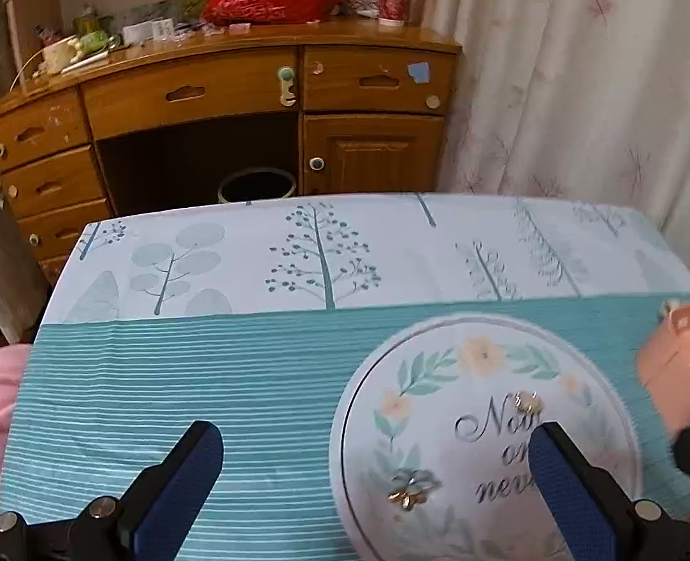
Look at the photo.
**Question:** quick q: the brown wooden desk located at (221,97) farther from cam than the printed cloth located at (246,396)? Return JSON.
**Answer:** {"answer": true}

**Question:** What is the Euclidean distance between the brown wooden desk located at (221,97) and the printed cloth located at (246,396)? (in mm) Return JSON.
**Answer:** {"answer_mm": 731}

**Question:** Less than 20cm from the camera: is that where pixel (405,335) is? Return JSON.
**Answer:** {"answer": false}

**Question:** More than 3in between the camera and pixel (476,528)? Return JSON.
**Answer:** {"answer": true}

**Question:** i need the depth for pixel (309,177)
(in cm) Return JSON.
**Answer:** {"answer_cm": 92.2}

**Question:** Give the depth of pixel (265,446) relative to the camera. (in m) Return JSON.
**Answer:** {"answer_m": 0.199}

